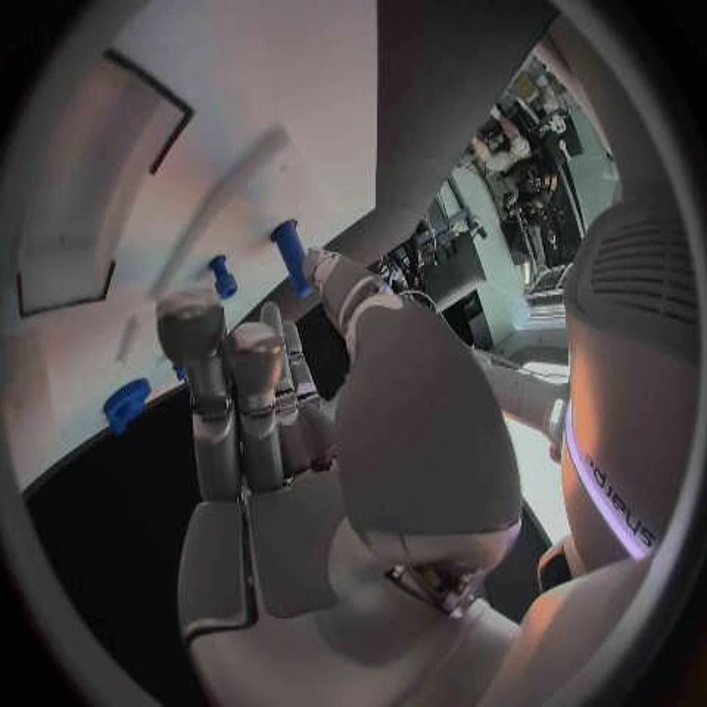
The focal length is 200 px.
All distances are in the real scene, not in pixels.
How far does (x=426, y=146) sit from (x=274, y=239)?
158 mm

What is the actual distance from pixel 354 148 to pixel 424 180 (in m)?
0.17

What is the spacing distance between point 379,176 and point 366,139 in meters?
0.06

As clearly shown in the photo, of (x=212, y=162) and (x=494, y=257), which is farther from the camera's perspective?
(x=494, y=257)

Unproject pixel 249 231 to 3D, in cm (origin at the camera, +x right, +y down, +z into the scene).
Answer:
(-6.2, -6.0, 10.6)

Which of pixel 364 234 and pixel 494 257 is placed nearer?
pixel 364 234

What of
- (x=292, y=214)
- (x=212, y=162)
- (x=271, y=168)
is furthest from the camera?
(x=292, y=214)

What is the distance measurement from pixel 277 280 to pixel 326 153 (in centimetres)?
15.4

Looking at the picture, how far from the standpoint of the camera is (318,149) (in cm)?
8.7

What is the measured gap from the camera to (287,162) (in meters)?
0.08

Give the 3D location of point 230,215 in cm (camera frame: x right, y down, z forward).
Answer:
(-6.2, -5.7, 8.3)

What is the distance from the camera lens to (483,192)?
196.5cm

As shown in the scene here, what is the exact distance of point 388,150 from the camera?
0.412 feet

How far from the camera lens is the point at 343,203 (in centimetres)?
16.1

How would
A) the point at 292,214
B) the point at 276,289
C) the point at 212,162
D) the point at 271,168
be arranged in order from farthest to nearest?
the point at 276,289
the point at 292,214
the point at 271,168
the point at 212,162

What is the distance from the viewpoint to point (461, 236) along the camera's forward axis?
1.18 m

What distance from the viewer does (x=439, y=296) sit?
1.32 meters

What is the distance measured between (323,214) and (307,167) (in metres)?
0.06

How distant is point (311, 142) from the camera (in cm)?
7.9

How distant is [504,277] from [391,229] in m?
2.83

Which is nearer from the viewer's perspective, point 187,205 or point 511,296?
point 187,205

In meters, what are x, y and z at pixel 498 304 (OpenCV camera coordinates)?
(2.086, -0.538, 2.278)

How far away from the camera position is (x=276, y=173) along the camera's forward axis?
8.2cm
